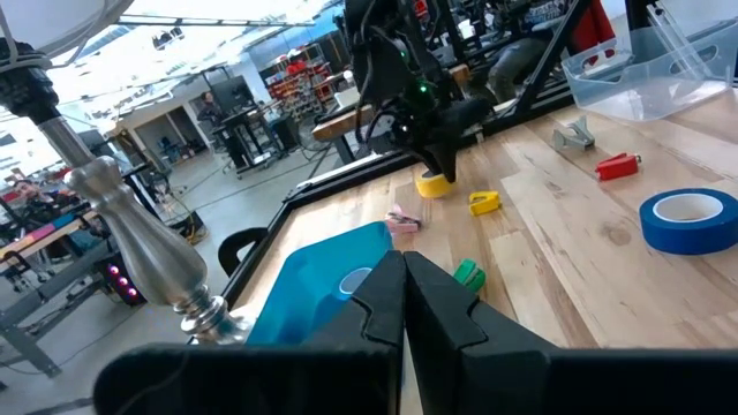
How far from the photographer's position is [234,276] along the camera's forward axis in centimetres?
65.0

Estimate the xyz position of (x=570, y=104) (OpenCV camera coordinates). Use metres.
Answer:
(0.367, -0.197, 0.687)

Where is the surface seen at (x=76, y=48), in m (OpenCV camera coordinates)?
(-0.353, -0.193, 0.441)

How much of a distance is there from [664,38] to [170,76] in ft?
16.784

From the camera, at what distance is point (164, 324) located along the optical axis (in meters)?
2.812

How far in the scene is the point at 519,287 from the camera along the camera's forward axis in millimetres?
324

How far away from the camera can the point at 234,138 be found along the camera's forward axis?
4.918m

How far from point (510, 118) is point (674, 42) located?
260 millimetres

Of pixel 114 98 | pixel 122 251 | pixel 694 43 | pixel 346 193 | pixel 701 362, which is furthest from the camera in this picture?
pixel 114 98

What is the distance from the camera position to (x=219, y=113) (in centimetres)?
492.3

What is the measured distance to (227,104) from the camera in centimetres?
488.9

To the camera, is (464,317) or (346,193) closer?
(464,317)

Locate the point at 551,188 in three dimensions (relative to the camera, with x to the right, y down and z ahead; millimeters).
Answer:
(212, -26, 438)

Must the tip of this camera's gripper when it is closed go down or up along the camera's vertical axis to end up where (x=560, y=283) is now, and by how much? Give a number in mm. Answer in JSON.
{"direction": "down", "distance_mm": 41}

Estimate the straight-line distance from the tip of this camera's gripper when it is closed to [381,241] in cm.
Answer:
31.3

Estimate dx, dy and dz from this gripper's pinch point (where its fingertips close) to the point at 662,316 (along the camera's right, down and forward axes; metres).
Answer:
(0.184, 0.051, 0.137)

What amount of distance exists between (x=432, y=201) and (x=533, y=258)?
0.714ft

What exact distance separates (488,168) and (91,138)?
4916 millimetres

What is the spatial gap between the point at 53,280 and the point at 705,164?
160.02 inches

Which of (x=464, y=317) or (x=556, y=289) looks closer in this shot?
(x=464, y=317)

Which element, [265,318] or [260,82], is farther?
[260,82]

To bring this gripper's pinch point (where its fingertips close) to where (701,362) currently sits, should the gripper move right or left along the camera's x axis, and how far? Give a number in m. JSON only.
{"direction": "right", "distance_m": 0.021}

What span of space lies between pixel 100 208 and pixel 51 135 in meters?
0.068

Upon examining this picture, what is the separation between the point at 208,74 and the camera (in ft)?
15.566

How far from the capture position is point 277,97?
191.78 inches

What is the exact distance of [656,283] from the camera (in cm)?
27.0

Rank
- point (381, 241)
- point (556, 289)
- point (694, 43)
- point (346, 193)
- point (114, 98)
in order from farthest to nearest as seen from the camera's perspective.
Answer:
point (114, 98) → point (346, 193) → point (694, 43) → point (381, 241) → point (556, 289)
